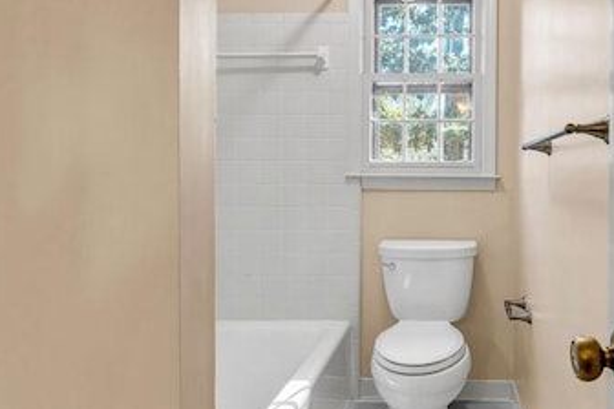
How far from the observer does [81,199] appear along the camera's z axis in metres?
0.94

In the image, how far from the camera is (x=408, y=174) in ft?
8.17

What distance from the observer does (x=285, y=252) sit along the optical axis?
2.63m

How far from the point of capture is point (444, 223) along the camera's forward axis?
248cm

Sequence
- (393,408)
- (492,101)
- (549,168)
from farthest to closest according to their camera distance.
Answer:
(492,101)
(393,408)
(549,168)

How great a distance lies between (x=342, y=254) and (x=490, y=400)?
3.11 ft

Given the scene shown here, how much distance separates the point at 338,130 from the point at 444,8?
0.79 metres

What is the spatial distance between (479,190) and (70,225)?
1.89 metres

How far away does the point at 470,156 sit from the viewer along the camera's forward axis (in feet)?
8.25

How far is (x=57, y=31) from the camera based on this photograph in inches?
36.5

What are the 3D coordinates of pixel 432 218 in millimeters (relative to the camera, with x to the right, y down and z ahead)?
(591, 63, 2488)

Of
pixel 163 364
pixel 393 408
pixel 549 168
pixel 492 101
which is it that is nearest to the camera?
pixel 163 364

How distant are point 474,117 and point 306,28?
89cm

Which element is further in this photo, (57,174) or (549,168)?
(549,168)

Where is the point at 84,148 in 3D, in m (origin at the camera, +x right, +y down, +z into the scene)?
(-0.34, -0.09, 0.93)

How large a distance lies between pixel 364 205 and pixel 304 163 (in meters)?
0.34

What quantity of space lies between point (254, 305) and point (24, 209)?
5.80 feet

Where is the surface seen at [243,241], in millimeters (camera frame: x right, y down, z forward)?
(-274, 171, 2663)

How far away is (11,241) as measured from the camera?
0.97 metres

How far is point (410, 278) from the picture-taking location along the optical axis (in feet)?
7.74

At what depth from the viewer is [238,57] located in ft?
8.54

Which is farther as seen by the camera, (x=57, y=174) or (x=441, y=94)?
(x=441, y=94)

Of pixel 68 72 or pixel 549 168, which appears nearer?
pixel 68 72
